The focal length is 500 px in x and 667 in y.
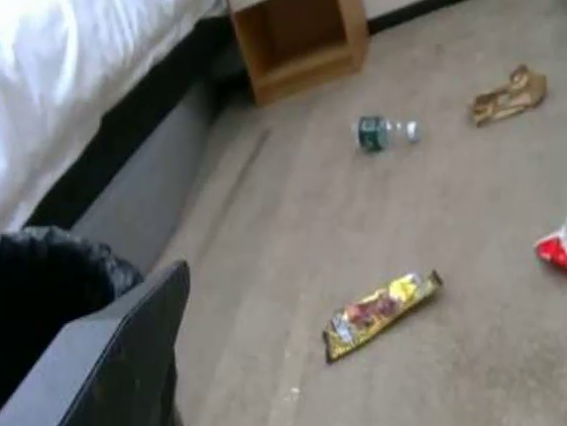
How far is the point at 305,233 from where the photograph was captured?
3.663ft

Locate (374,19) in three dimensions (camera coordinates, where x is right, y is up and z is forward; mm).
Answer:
(366, 581, 1961)

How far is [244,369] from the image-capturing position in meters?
0.88

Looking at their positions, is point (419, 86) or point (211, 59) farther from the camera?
point (211, 59)

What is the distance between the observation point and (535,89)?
107.5 cm

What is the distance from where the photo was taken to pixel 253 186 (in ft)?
4.62

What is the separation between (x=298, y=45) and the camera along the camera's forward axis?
2.00 m

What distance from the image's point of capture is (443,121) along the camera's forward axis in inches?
47.92

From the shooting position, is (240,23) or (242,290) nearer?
(242,290)

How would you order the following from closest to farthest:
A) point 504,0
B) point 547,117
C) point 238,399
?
point 238,399 → point 547,117 → point 504,0

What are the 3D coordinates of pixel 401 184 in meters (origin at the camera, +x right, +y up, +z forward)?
(0.262, 0.048, 1.091)

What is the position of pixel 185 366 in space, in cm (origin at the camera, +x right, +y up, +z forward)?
(-17.7, -21.2, 95.1)

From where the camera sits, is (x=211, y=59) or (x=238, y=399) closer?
(x=238, y=399)

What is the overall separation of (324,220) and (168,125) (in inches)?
24.24

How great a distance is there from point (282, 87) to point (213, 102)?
0.908ft

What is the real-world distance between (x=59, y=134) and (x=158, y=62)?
427mm

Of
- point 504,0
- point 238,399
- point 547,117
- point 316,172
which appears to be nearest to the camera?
point 238,399

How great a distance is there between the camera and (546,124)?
39.92 inches

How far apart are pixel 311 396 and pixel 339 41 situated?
1.26 m

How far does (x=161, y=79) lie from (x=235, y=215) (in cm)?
40.9

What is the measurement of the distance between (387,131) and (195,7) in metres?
0.72

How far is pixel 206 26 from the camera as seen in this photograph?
5.797 feet

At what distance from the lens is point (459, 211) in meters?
0.93
